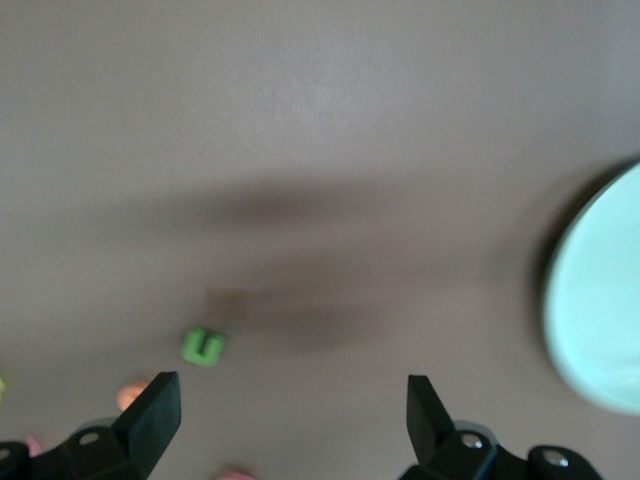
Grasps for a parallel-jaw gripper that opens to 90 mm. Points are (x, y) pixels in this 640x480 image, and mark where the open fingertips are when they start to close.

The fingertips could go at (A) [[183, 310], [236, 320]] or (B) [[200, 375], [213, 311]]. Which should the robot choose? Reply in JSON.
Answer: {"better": "B", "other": "misses"}

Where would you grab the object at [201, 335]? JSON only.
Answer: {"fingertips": [[173, 335], [234, 353]]}

